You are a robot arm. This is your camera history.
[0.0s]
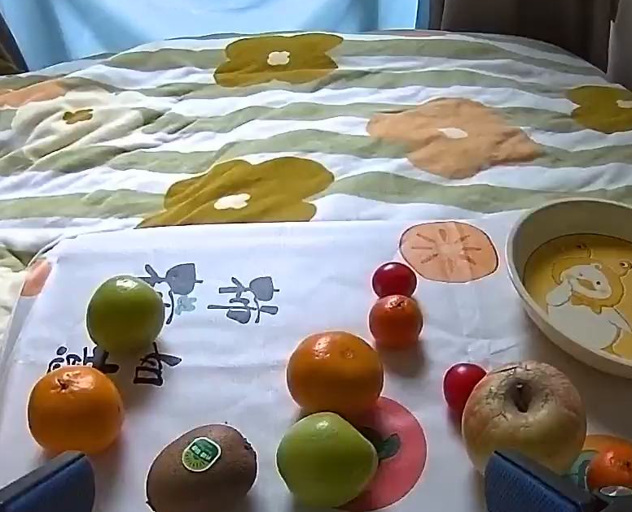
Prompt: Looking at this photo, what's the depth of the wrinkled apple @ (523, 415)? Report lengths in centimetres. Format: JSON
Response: {"estimate_cm": 29.9}

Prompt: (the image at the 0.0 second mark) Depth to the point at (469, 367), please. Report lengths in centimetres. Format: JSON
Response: {"estimate_cm": 36.9}

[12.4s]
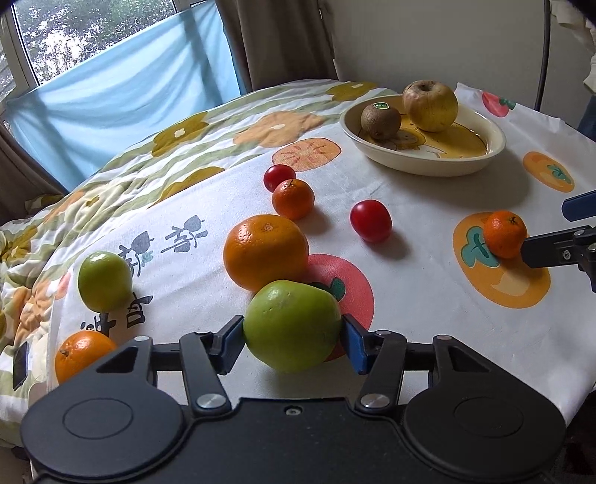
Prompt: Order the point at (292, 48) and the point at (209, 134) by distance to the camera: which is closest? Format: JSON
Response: {"estimate": "point at (209, 134)"}

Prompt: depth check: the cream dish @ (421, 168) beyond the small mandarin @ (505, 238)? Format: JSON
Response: {"estimate": true}

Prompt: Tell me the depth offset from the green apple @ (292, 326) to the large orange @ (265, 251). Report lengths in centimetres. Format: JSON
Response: {"estimate_cm": 4.9}

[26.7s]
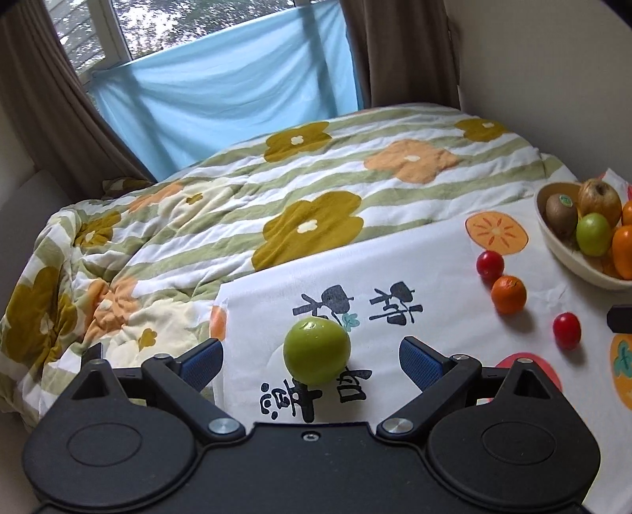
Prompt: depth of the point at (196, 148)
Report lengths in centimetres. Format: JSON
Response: {"estimate_cm": 135.9}

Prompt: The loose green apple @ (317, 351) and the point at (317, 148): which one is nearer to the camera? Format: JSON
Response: {"estimate": "loose green apple @ (317, 351)"}

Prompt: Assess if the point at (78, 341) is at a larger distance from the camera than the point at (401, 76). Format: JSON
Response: {"estimate": false}

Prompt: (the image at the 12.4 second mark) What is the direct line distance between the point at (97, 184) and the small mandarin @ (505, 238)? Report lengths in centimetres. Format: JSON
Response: {"estimate_cm": 123.3}

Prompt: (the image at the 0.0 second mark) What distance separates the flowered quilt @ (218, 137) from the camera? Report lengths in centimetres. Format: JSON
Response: {"estimate_cm": 105.7}

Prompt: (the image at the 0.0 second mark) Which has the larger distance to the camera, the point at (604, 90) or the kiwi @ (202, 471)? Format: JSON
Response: {"estimate": "point at (604, 90)"}

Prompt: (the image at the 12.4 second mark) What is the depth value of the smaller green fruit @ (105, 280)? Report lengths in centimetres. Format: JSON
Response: {"estimate_cm": 19.7}

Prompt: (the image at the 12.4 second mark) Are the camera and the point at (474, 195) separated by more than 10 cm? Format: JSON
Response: {"estimate": true}

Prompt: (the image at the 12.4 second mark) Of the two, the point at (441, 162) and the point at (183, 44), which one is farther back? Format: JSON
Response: {"estimate": "point at (183, 44)"}

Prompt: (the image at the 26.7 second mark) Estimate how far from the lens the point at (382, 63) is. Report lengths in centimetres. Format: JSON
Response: {"estimate_cm": 110.3}

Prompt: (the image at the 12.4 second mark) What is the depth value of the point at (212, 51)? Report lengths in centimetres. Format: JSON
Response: {"estimate_cm": 115.7}

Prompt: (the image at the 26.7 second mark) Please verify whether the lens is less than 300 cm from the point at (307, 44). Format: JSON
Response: {"estimate": true}

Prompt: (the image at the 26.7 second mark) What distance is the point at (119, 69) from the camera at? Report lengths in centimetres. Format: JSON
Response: {"estimate_cm": 94.6}

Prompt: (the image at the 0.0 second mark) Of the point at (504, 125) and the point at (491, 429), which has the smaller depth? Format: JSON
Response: {"estimate": "point at (491, 429)"}

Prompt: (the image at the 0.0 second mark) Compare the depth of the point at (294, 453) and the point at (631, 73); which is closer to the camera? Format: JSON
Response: {"estimate": "point at (294, 453)"}

